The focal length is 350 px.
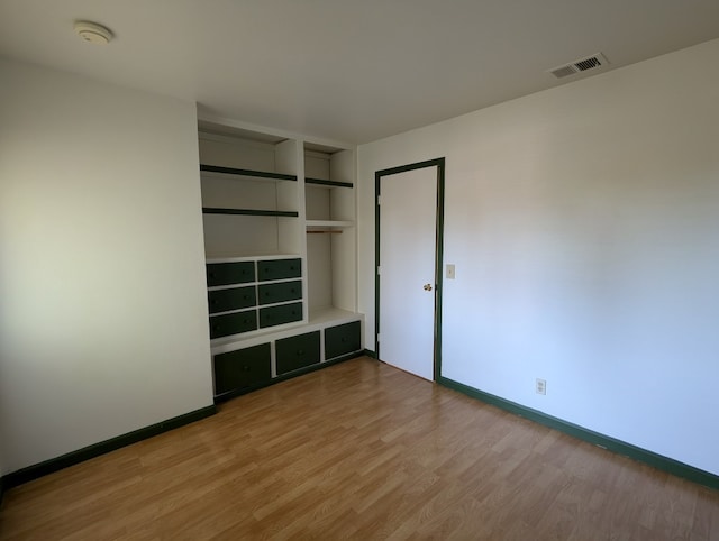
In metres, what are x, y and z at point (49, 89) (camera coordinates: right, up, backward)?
(-1.85, 1.08, -2.08)

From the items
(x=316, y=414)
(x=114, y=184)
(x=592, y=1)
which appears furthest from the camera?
(x=316, y=414)

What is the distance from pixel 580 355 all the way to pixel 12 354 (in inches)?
142

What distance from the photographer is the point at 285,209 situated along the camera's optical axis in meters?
3.74

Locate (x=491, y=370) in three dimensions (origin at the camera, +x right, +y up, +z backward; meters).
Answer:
(1.14, -0.87, -3.00)

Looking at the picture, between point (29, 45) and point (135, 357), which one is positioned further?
point (135, 357)

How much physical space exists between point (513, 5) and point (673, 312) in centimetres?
193

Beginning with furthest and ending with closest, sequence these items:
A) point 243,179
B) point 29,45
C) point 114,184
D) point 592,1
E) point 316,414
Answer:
1. point 243,179
2. point 316,414
3. point 114,184
4. point 29,45
5. point 592,1

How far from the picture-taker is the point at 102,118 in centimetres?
227

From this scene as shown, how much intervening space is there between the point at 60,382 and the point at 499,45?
3285 mm

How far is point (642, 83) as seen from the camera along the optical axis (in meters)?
2.10

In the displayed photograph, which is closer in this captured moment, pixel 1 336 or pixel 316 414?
pixel 1 336

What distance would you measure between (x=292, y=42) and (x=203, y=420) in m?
2.76

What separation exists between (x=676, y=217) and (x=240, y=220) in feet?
11.5

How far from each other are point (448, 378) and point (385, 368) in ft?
2.49

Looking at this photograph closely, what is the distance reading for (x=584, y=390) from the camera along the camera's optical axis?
8.07 feet

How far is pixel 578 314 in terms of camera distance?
96.6 inches

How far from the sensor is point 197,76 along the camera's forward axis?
2.22 meters

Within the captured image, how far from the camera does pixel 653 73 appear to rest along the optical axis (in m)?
2.06

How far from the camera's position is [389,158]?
12.1 ft

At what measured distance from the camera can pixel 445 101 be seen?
2.70 m

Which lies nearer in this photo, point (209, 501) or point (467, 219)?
point (209, 501)

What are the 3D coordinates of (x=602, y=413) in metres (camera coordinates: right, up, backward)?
(1.67, -0.98, -2.39)
